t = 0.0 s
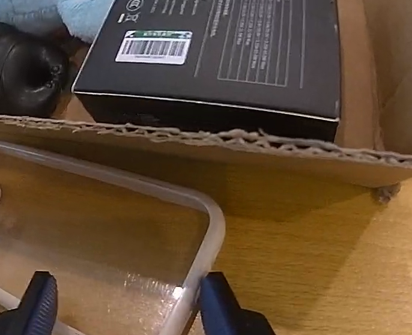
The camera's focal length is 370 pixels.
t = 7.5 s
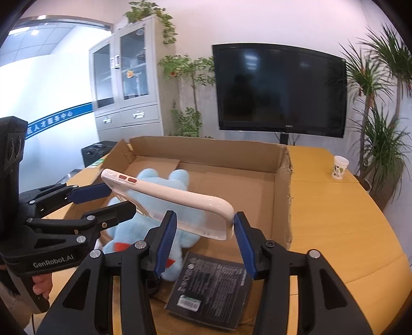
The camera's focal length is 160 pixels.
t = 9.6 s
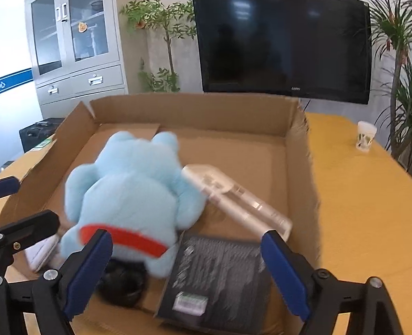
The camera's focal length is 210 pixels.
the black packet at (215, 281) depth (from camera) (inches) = 7.4
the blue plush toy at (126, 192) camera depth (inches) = 8.8
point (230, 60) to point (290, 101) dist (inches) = 38.0
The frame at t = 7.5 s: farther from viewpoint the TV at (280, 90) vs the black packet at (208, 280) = TV
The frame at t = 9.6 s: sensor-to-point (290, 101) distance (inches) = 13.6
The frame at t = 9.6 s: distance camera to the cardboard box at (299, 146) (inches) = 11.8
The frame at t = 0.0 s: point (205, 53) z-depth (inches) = 5.4
